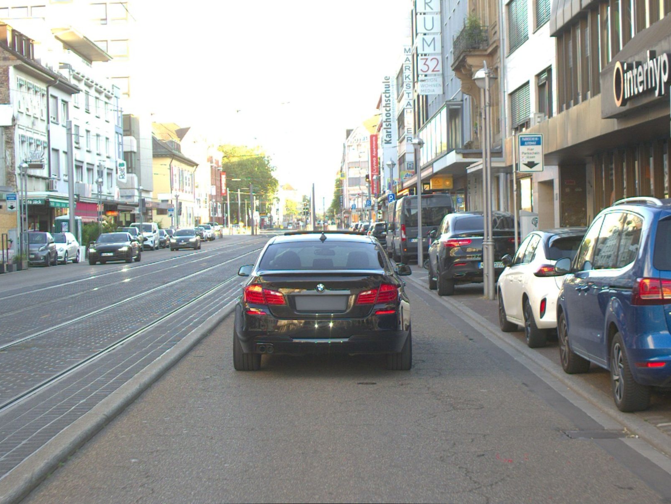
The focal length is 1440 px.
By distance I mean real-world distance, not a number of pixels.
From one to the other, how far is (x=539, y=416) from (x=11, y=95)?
6803cm

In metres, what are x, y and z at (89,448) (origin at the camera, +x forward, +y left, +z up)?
(9.82, 1.68, -1.33)

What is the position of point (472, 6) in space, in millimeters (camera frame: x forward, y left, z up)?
(67821, -6456, 11496)

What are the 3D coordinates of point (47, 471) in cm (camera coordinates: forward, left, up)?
(866, 174, -131)

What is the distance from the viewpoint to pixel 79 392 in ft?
41.9

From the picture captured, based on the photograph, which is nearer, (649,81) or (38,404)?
(38,404)

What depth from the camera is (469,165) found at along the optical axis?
2350 inches

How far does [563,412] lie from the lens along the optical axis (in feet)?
39.6

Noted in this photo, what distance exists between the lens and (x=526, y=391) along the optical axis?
44.8 feet

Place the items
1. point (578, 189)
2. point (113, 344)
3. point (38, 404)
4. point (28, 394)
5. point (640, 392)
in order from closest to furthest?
point (640, 392), point (38, 404), point (28, 394), point (113, 344), point (578, 189)

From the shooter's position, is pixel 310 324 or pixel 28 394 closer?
pixel 28 394

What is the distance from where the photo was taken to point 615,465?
9.51m

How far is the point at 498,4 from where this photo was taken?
193 feet

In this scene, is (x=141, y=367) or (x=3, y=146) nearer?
(x=141, y=367)

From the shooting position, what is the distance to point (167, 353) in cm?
1651

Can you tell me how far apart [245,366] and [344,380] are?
1082 mm

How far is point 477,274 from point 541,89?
19520 mm

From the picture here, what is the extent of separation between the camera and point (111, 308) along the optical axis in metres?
26.1

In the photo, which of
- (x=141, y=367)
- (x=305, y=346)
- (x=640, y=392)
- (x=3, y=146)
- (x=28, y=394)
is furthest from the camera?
(x=3, y=146)

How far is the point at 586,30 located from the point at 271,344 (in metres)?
25.7

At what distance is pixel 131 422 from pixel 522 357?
6639 millimetres

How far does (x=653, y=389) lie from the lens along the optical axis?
11.4 m

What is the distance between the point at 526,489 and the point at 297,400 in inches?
178
